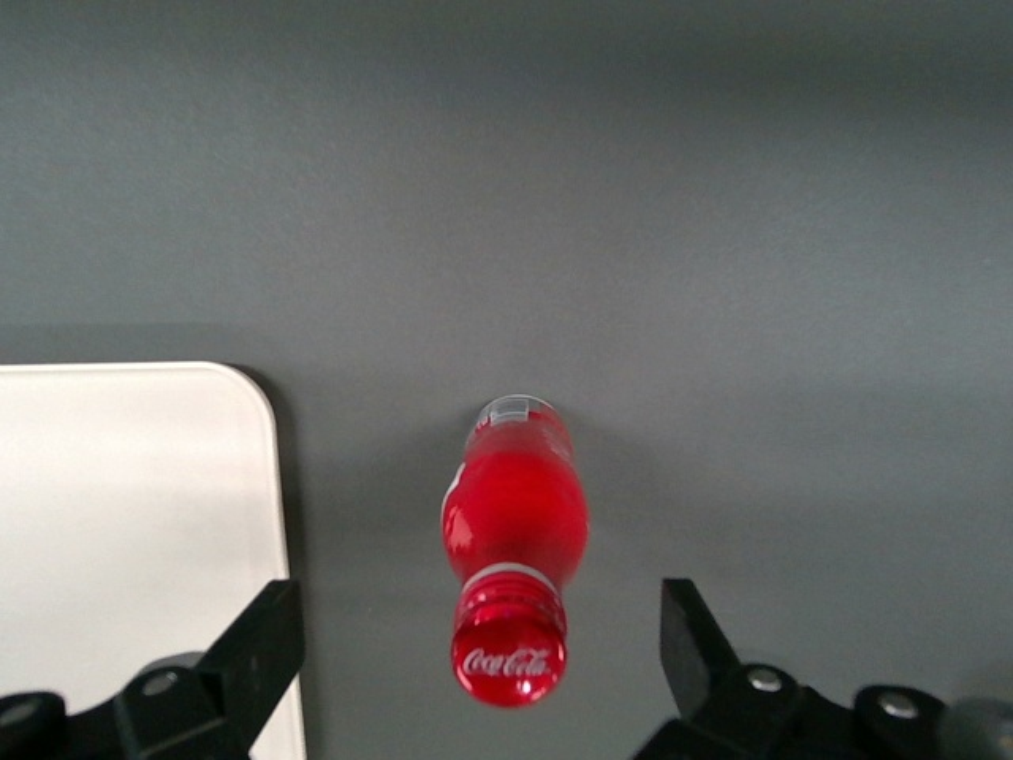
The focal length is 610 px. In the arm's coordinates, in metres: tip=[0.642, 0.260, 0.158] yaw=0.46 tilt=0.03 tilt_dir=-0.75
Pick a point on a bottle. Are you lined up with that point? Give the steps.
Bottle: at (515, 540)
Going straight down, the gripper lands at: (475, 590)
Error right in the picture ~ 0.011 m
Error up in the picture ~ 0.001 m
Picture right, in the arm's axes = (cos(yaw), sin(yaw)) = (cos(0.46), sin(0.46)) = (0.896, 0.444)
Picture up, in the arm's axes = (-sin(yaw), cos(yaw)) = (-0.444, 0.896)
Move = error right * picture right + error up * picture up = 0.011 * (0.896, 0.444) + 0.001 * (-0.444, 0.896) = (0.009, 0.006) m
New position = tip + move = (0.642, 0.260) + (0.009, 0.006) = (0.651, 0.266) m
Length of the move = sqrt(0.009**2 + 0.006**2) = 0.011 m
Lined up (within 0.02 m)? 0.011 < 0.02, so yes
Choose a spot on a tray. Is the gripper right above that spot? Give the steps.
Tray: at (136, 540)
Going straight down, the gripper lands at: (475, 590)
Error right in the picture ~ -0.188 m
Error up in the picture ~ -0.050 m (as if seen from straight overhead; perspective puts the point's pixel above the landing spot)
Picture right, in the arm's axes = (cos(yaw), sin(yaw)) = (cos(0.46), sin(0.46)) = (0.896, 0.444)
Picture up, in the arm's axes = (-sin(yaw), cos(yaw)) = (-0.444, 0.896)
Move = error right * picture right + error up * picture up = -0.188 * (0.896, 0.444) + (-0.050) * (-0.444, 0.896) = (-0.146, -0.128) m
New position = tip + move = (0.642, 0.260) + (-0.146, -0.128) = (0.496, 0.132) m
Length of the move = sqrt((-0.146)**2 + (-0.128)**2) = 0.194 m
Lined up (within 0.02 m)? 0.194 >= 0.02, so no
